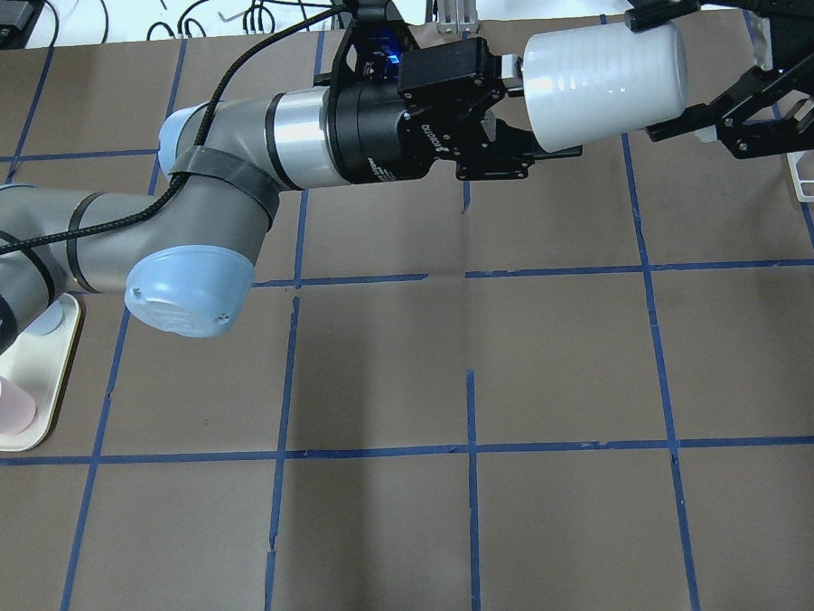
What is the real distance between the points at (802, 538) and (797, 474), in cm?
7.1
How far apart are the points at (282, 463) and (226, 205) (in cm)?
44.7
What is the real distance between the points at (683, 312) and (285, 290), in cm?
54.9
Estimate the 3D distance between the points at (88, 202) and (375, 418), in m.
0.454
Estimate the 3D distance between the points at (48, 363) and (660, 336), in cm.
82.8
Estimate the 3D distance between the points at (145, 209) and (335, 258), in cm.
47.2
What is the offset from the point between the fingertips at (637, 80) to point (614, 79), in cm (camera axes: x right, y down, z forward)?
-1.9, 0.6, -2.0
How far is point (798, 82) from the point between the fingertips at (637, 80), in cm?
8.7
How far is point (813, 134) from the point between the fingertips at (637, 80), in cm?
10.9
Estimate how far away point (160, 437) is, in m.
0.810
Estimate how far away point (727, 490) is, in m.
0.747
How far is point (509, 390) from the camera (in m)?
0.813
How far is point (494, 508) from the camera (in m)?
0.752
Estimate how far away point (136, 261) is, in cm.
43.1
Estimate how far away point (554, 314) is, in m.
0.854
